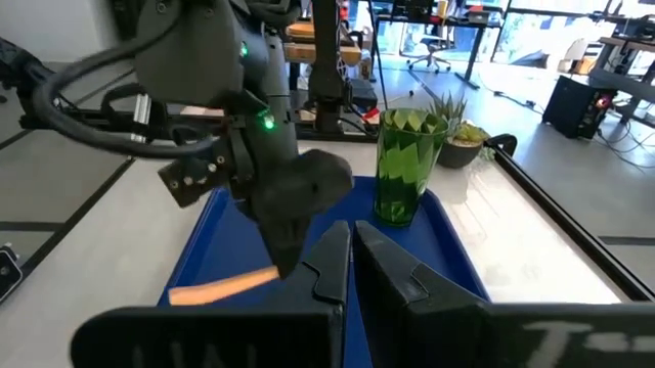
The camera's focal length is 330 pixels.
camera to point (405, 232) distance pls
A. 0.48 m
B. 0.15 m
C. 0.32 m
D. 0.22 m

A. 0.48 m

Along the viewing direction, how far away is point (477, 197)?
A. 2.64 m
B. 0.57 m
C. 0.26 m
D. 1.23 m

B. 0.57 m

Estimate depth: point (642, 84).
A. 6.02 m
B. 12.86 m
C. 2.81 m

C. 2.81 m

